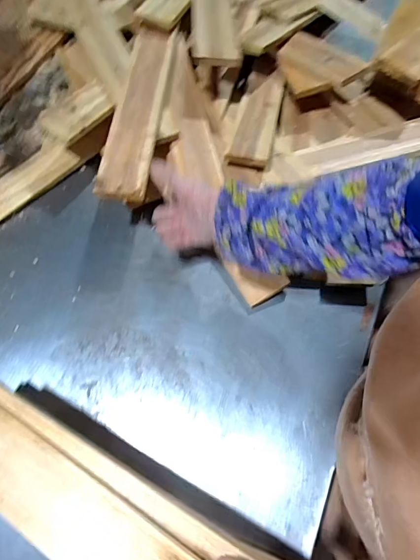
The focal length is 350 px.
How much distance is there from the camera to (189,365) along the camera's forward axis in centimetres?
57.4

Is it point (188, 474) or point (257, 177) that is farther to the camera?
point (257, 177)

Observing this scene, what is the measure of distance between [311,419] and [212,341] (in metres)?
0.195

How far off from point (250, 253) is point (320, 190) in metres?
0.121

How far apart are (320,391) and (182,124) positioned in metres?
0.529

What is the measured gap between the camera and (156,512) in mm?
388

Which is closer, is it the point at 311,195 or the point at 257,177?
the point at 311,195

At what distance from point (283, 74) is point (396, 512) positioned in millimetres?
774

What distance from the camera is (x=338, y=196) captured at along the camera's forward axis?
39.2 centimetres

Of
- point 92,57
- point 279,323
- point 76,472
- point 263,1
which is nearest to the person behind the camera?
point 76,472

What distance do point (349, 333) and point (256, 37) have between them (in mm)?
693

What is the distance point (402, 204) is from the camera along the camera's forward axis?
0.321 meters

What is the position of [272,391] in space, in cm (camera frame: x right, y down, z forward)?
(10.0, 17.8, 55.8)

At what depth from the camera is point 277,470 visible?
516 millimetres

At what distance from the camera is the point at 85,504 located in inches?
15.01

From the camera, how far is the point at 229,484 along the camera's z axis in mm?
518

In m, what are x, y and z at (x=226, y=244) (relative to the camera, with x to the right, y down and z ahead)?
(0.022, -0.048, 0.471)

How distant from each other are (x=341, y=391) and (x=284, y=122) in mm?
550

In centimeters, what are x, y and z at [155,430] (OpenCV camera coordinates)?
(-8.6, 23.6, 54.8)

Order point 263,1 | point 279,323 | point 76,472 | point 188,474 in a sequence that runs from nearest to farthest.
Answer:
point 76,472 → point 188,474 → point 279,323 → point 263,1

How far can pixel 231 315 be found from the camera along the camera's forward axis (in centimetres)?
60.3

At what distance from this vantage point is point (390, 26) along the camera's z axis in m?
0.758
